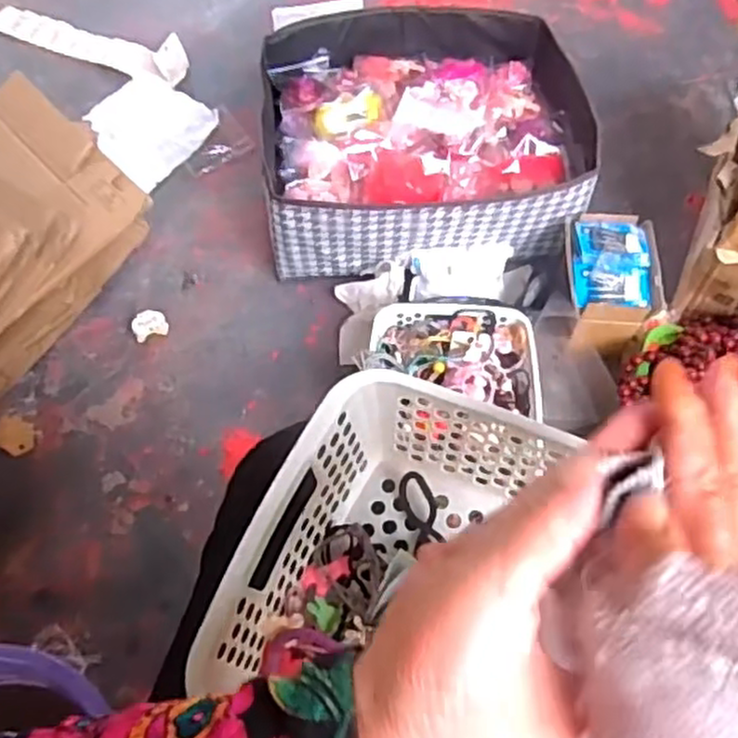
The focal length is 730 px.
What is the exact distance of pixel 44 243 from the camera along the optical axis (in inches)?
37.72

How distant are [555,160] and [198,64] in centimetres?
64.6

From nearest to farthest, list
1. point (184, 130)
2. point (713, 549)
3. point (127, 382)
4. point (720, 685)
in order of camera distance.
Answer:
point (720, 685) → point (713, 549) → point (127, 382) → point (184, 130)

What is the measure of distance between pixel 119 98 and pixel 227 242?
0.350 metres

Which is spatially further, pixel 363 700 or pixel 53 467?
pixel 53 467

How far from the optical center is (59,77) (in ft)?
4.104

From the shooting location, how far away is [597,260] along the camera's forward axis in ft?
2.940

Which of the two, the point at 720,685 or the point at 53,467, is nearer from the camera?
the point at 720,685

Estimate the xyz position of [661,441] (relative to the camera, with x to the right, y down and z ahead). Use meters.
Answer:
(0.099, 0.025, 0.248)

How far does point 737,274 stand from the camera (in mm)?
867

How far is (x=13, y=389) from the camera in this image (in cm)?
94.3

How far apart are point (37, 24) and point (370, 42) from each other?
0.666 meters

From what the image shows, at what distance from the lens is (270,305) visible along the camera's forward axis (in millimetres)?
1017

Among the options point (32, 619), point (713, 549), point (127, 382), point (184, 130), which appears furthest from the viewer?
point (184, 130)

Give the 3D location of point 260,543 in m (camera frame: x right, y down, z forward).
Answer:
(-0.052, 0.084, 0.351)

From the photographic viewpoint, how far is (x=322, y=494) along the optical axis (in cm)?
40.3

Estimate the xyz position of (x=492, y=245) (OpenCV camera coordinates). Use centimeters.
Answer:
(16.6, -16.6, 98.2)

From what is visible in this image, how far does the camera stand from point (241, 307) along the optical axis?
1.012m

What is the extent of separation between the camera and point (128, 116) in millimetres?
1180

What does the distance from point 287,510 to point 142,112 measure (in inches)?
39.73

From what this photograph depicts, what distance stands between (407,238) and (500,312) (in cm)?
15.1

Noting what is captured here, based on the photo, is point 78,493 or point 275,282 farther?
point 275,282

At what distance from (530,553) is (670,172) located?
1075 mm
